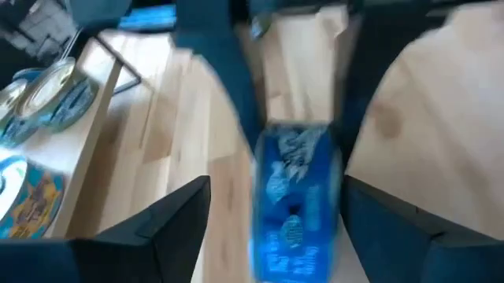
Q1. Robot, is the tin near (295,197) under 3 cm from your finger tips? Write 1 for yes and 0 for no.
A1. 1

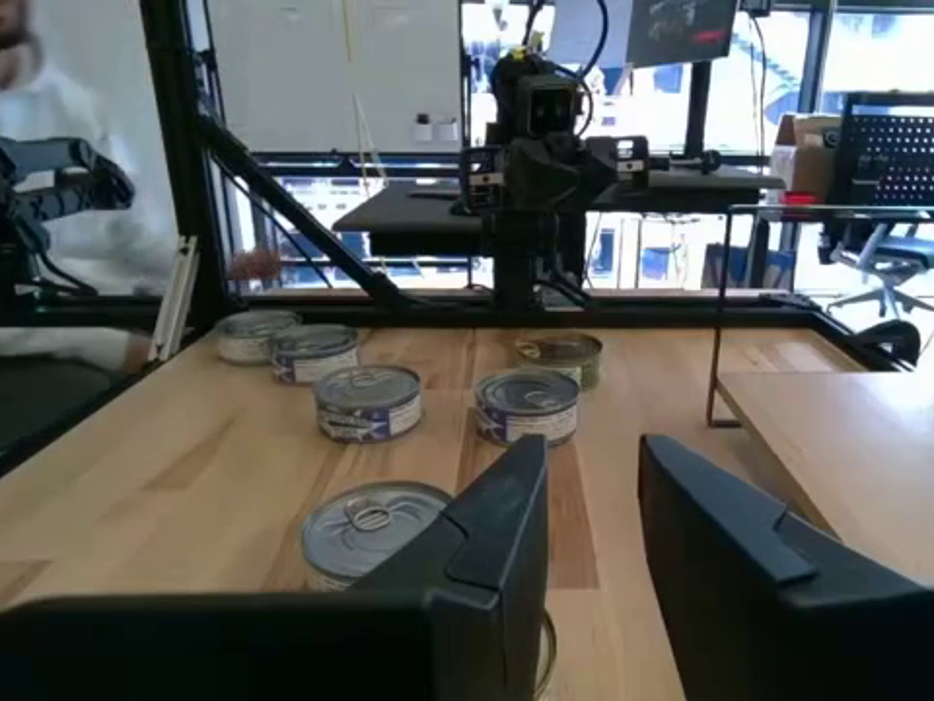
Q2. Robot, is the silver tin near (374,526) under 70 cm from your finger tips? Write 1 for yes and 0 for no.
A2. 1

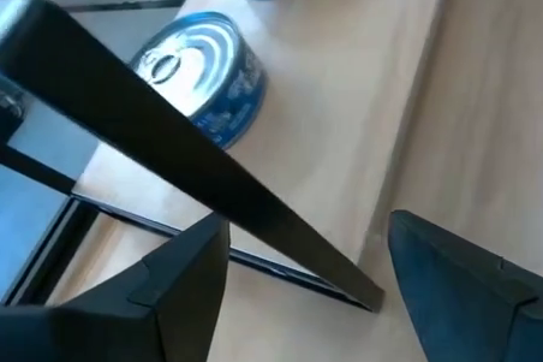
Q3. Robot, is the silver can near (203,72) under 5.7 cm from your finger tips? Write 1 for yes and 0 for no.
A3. 0

